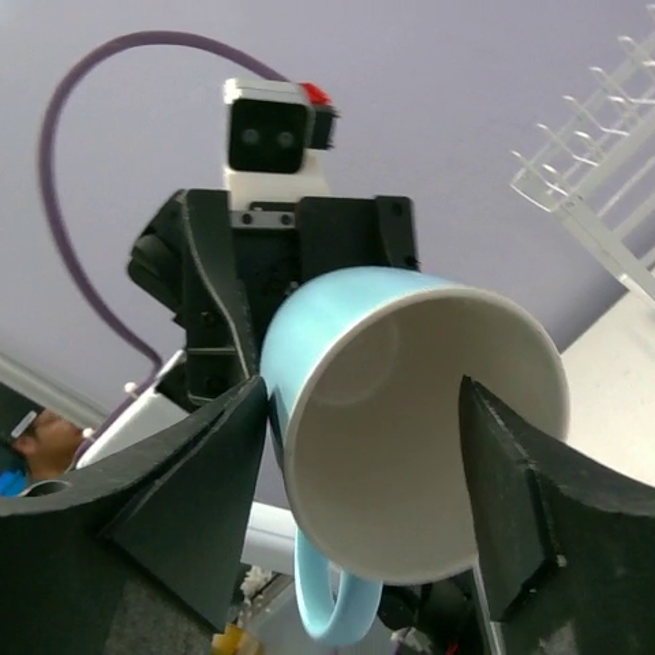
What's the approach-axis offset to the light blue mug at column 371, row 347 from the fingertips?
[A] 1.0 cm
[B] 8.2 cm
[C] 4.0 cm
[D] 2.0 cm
C
